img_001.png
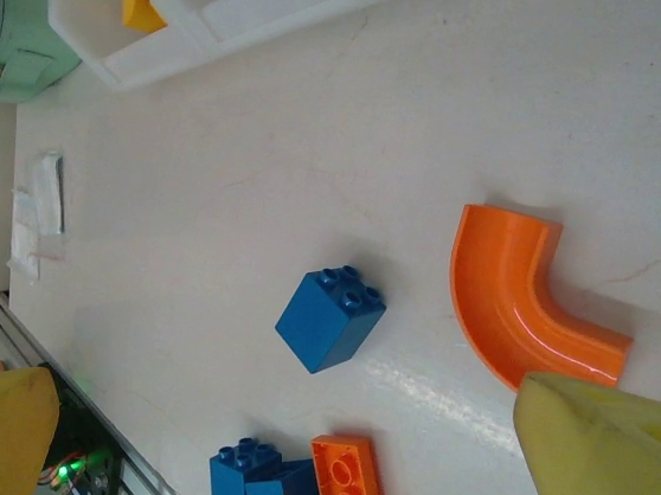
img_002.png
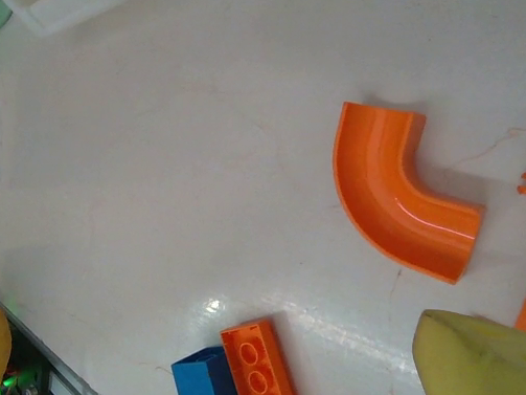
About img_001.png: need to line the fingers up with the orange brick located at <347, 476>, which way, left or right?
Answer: right
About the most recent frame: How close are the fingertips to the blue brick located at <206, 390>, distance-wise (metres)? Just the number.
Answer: 0.164
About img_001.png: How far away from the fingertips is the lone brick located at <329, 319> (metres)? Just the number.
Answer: 0.123
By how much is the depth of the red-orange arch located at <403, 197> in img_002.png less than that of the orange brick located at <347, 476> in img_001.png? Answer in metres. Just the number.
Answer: 0.063
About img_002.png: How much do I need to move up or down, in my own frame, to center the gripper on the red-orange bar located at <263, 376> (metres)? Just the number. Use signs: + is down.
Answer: 0.129
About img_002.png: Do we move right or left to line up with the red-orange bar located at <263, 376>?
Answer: right
